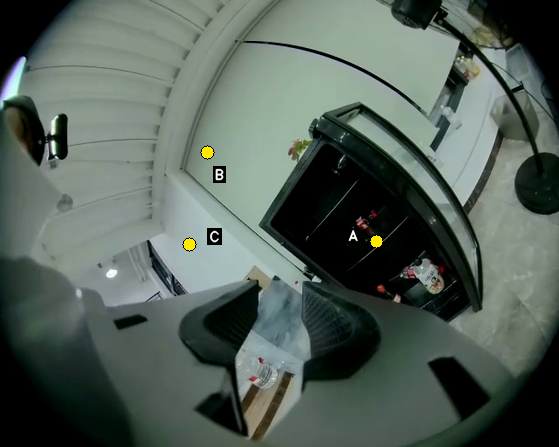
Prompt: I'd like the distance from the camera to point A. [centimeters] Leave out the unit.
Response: 54.3

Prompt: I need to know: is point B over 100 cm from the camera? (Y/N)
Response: Y

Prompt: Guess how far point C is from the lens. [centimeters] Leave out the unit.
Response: 165.3

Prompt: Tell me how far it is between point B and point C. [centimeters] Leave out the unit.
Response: 127.3

